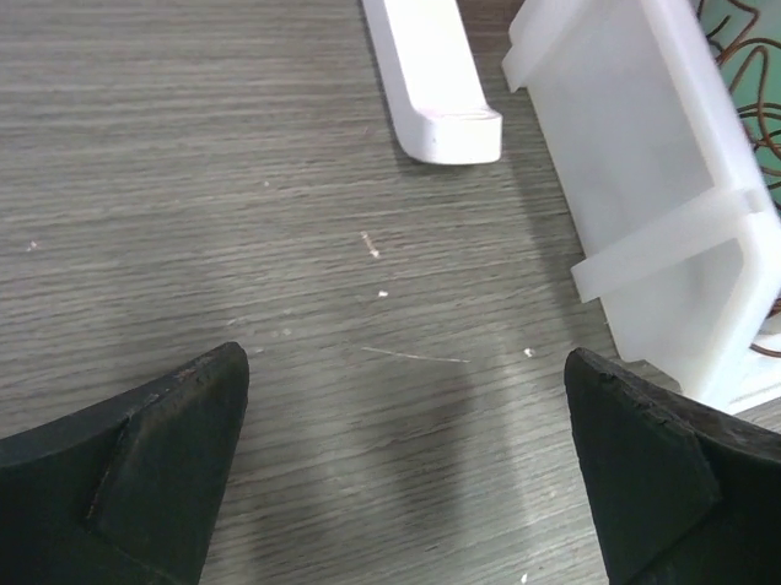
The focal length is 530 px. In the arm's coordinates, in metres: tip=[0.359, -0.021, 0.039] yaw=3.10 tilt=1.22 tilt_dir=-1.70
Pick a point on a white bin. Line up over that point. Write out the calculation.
White bin: at (645, 157)
Spot straight below the gripper: (387, 374)
Offset right in the picture ≈ 0.069 m
Offset up in the picture ≈ 0.062 m
Picture right, in the arm's axes = (cos(yaw), sin(yaw)) = (cos(3.10), sin(3.10)) = (-0.999, 0.042)
Picture up, in the arm's axes = (-sin(yaw), cos(yaw)) = (-0.042, -0.999)
Move = offset right × picture right + offset up × picture up = 0.069 × (-0.999, 0.042) + 0.062 × (-0.042, -0.999) = (-0.072, -0.059) m
Target = tip + move = (0.359, -0.021) + (-0.072, -0.059) = (0.287, -0.080) m
Length of the move = √((-0.072)² + (-0.059)²) = 0.093 m
Lined up before the move (within 0.02 m)? 0.093 ≥ 0.02, so no
